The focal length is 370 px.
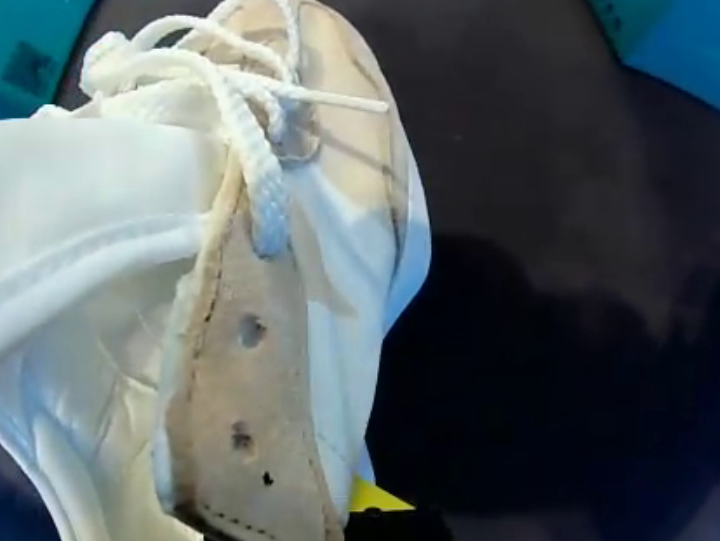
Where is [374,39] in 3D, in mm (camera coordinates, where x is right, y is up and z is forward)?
(11, 130, 174)

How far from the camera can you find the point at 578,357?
146 millimetres

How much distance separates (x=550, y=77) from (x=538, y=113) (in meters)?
0.03

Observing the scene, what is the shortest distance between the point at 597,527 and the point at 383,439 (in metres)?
0.14

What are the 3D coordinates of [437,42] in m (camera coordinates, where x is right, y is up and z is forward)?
(0.044, 0.127, 0.170)

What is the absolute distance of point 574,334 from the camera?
147 millimetres

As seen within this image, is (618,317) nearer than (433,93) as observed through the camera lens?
Yes

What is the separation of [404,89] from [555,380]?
0.16 meters

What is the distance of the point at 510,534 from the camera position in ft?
0.45

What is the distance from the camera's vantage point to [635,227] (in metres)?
0.15

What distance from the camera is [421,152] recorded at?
164mm

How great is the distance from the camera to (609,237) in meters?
0.15

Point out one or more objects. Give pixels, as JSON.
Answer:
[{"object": "shoe", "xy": [79, 256]}]

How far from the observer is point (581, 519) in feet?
0.44

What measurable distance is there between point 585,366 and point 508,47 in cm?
17.1

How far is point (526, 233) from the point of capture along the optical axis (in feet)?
0.51
